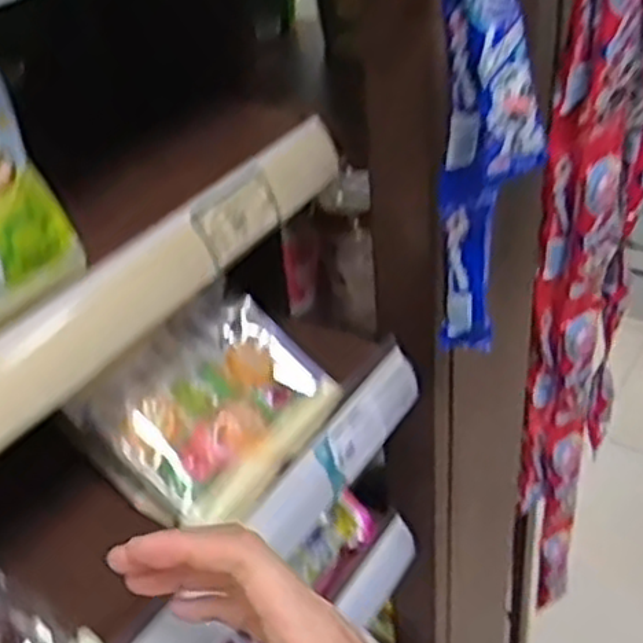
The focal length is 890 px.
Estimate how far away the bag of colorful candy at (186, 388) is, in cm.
58.2
